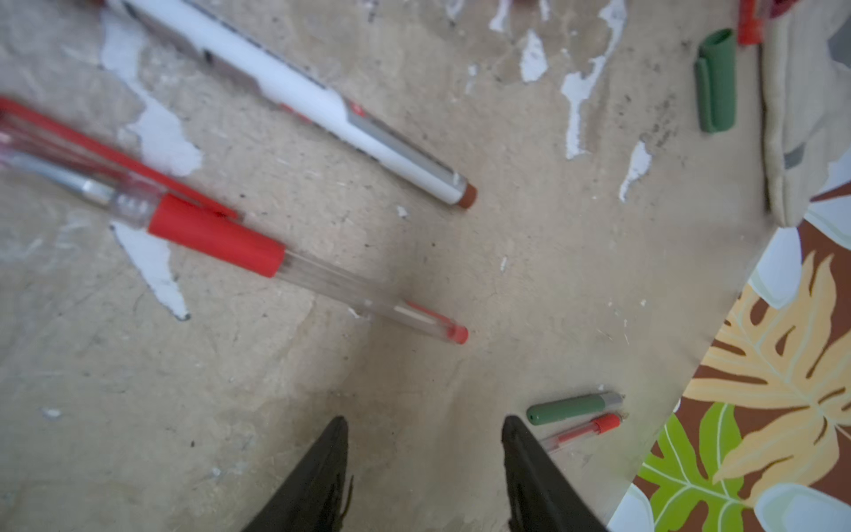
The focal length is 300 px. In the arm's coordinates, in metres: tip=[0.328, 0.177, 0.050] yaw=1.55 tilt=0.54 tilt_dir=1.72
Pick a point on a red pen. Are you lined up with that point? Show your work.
Red pen: at (152, 202)
Where the gripper would land: (379, 364)
Error right in the picture ≈ -0.055 m
Error up in the picture ≈ 0.070 m
Picture right, in the arm's axes = (cos(yaw), sin(yaw)) = (cos(1.55), sin(1.55)) = (0.021, 1.000)
Picture up, in the arm's axes = (-sin(yaw), cos(yaw)) = (-1.000, 0.021)
Move = error right × picture right + error up × picture up = -0.055 × (0.021, 1.000) + 0.070 × (-1.000, 0.021) = (-0.071, -0.054) m
Target = tip + move = (0.328, 0.177) + (-0.071, -0.054) = (0.257, 0.123) m
Length of the move = √((-0.071)² + (-0.054)²) = 0.089 m
Lined up (within 0.02 m)? 0.089 ≥ 0.02, so no
